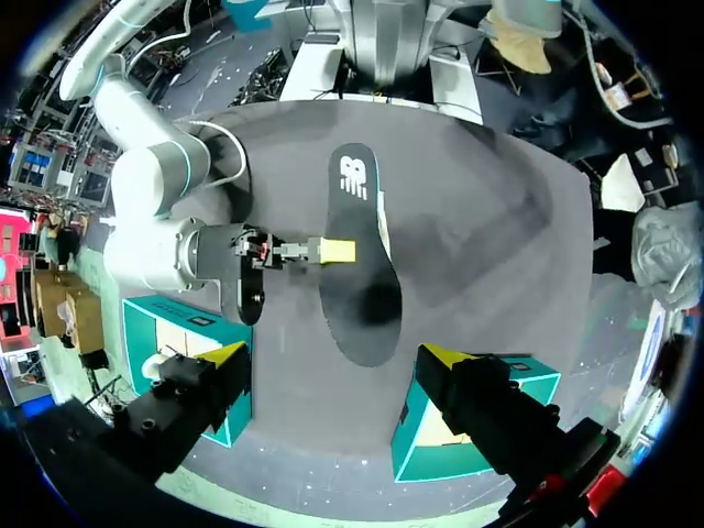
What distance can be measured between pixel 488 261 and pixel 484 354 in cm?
23.4

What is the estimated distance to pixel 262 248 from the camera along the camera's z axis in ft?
0.76

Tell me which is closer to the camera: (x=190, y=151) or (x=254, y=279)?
(x=254, y=279)

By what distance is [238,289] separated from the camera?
22.3 cm

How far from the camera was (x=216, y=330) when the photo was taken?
432 mm

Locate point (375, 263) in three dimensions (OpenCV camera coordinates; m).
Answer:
(0.034, 0.000, 0.252)

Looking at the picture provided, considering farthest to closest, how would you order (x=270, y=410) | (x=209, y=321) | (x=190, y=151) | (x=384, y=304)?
1. (x=270, y=410)
2. (x=209, y=321)
3. (x=190, y=151)
4. (x=384, y=304)

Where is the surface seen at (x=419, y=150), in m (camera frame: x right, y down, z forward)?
(0.184, -0.275, 0.498)

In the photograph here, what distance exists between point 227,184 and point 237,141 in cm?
11.9

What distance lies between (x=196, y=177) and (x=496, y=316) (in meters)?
0.69

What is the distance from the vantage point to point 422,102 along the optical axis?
0.77 meters

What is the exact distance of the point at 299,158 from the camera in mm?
521

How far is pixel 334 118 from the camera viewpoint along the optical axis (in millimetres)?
516

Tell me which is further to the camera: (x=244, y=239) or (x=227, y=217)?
(x=227, y=217)

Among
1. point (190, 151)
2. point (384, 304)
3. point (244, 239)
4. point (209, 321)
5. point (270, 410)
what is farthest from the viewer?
point (270, 410)

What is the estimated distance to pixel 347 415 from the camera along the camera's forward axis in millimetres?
497

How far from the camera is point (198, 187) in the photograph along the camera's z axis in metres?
0.34

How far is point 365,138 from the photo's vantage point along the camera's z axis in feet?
1.67

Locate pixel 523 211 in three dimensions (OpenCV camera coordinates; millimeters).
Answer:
(476, -137, 474)

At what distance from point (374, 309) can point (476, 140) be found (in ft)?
1.81

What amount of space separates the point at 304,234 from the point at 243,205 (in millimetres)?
180

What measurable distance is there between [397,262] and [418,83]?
867 millimetres

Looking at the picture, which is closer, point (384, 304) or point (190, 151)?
point (384, 304)
